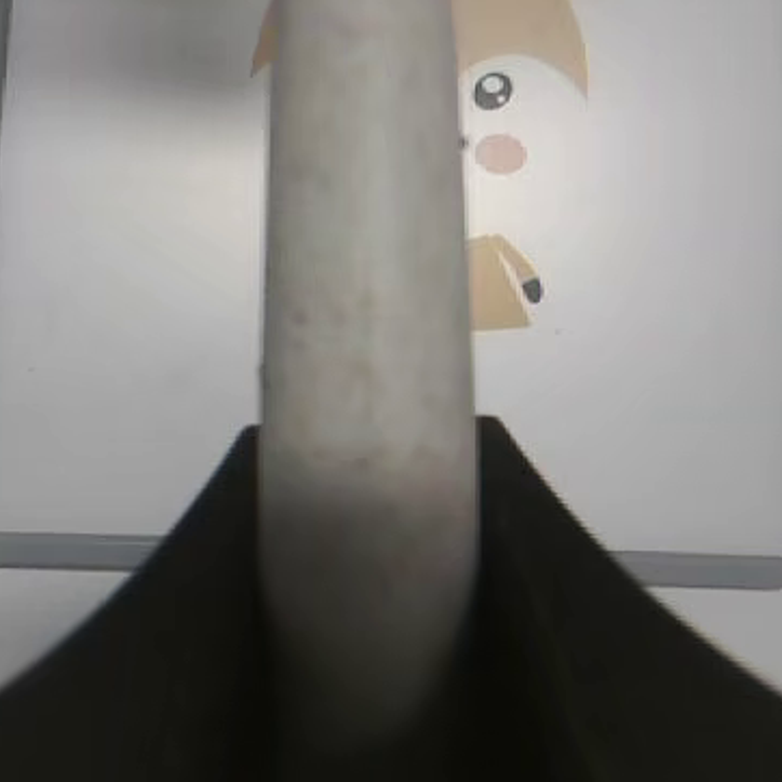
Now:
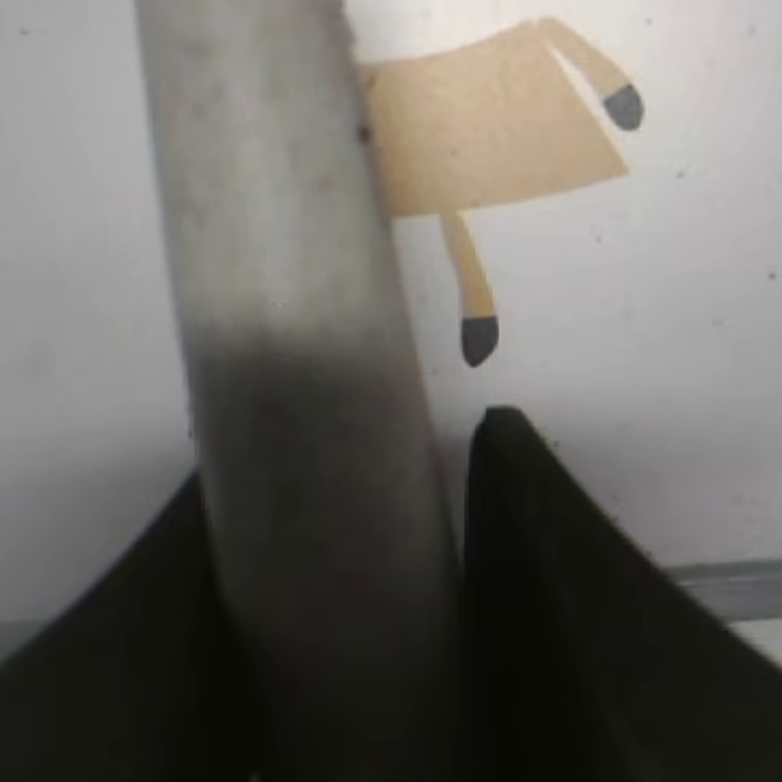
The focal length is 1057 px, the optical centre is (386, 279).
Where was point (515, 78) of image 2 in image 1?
[477, 264]
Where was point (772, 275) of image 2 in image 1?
[598, 391]
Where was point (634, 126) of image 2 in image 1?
[536, 301]
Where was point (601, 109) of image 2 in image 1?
[520, 288]
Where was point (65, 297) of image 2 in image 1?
[203, 346]
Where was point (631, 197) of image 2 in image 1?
[531, 338]
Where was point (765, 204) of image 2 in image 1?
[599, 353]
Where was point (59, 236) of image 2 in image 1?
[205, 311]
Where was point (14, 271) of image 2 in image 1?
[175, 327]
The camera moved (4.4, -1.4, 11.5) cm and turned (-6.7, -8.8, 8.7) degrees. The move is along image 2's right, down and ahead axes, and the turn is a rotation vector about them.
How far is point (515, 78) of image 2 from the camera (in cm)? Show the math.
Match in image 1: (477, 264)
Lens distortion: small
Corrected for the turn = (477, 264) rotated by (6.7, 8.8, -8.7) degrees = (632, 111)
Disparity in x = 632 - 515 = 117 px
Pixels from centre = 632 - 386 = 246 px
Depth = (focal length * move right - pixels from centre * move ahead) / disparity = (1057 * 4.4 - 246 * 11.5) / 117 = (4650.8 - 2829) / 117 = 1821.8 / 117 = 15.6 cm
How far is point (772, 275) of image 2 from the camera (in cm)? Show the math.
Match in image 1: (598, 391)
Lens distortion: small
Corrected for the turn = (598, 391) rotated by (6.7, 8.8, -8.7) degrees = (778, 222)
Disparity in y = 222 - 275 = -53 px
Pixels from centre = 222 - 279 = -57 px
Depth = (focal length * move down - pixels from centre * move ahead) / disparity = (1057 * (-1.4) - (-57) * 11.5) / (-53) = (-1479.8 - (-655.5)) / (-53) = -824.3 / (-53) = 15.6 cm
